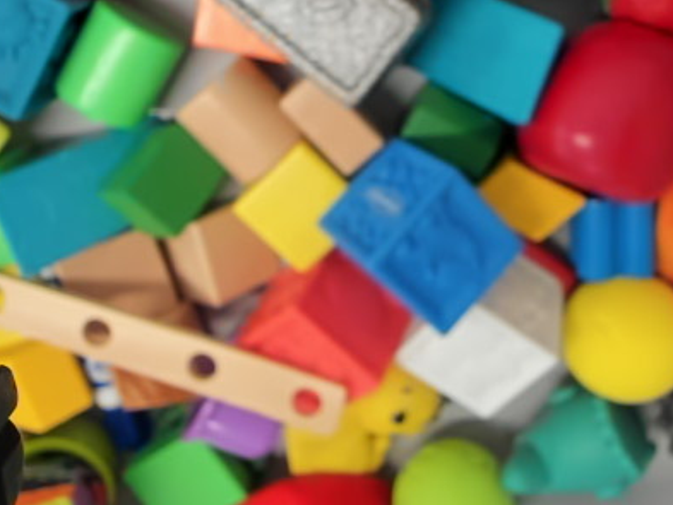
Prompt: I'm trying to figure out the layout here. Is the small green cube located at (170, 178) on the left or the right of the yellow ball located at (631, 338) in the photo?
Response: Left

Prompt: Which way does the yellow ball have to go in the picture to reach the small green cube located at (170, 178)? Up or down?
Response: Up

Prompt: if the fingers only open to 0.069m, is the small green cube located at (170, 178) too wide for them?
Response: No

